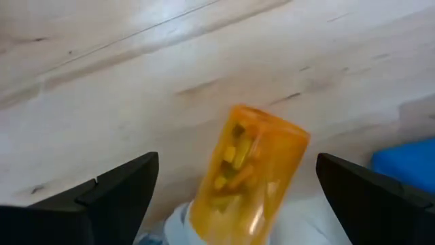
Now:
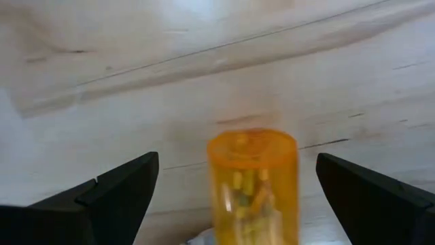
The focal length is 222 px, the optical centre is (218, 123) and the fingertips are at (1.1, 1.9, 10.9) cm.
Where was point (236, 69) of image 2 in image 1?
[190, 38]
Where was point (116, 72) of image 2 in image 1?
[78, 55]
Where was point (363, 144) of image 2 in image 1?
[316, 96]
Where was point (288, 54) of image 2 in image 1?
[233, 19]
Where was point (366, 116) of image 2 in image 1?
[312, 68]
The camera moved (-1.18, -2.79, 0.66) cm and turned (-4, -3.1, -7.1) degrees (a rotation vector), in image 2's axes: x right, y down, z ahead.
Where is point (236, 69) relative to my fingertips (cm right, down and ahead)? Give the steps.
Match in image 1: (190, 38)
Lens distortion: small
Without the rotation = (190, 38) rotated by (4, 3.1, 7.1) degrees = (213, 18)
Parallax in y = 18 - 69 = -51 px
Pixels from centre = 18 - 123 = -105 px
Depth = (focal length * move down - pixels from centre * move ahead) / parallax = (222 * (-2.79) - (-105) * 0.66) / (-51) = (-619.38 - (-69.3)) / (-51) = -550.08 / (-51) = 10.8 cm
Right of the camera = (x - centre x) * depth / focal length = (236 - 218) * 10.8 / 222 = 0.9 cm
Down from the camera = (y - centre y) * depth / focal length = (69 - 123) * 10.8 / 222 = -2.6 cm
From the fingertips = (right, down, depth) - fingertips = (0.9, -2.6, 10.8) - (1.1, 1.9, 10.9) = (-0.2, -4.5, -0.1) cm
Is that point where the fingertips would close? no
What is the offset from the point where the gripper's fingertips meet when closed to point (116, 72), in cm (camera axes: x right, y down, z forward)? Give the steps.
Match in image 1: (78, 55)
Lens distortion: small
Without the rotation = (78, 55) rotated by (4, 3.1, 7.1) degrees = (101, 24)
Parallax in y = 24 - 72 = -48 px
Pixels from centre = 24 - 123 = -99 px
Depth = (focal length * move down - pixels from centre * move ahead) / parallax = (222 * (-2.79) - (-99) * 0.66) / (-48) = (-619.38 - (-65.34)) / (-48) = -554.04 / (-48) = 11.5 cm
Right of the camera = (x - centre x) * depth / focal length = (116 - 218) * 11.5 / 222 = -5.3 cm
Down from the camera = (y - centre y) * depth / focal length = (72 - 123) * 11.5 / 222 = -2.6 cm
From the fingertips = (right, down, depth) - fingertips = (-5.3, -2.6, 11.5) - (1.1, 1.9, 10.9) = (-6.4, -4.5, 0.6) cm
Is that point where the fingertips would close? no
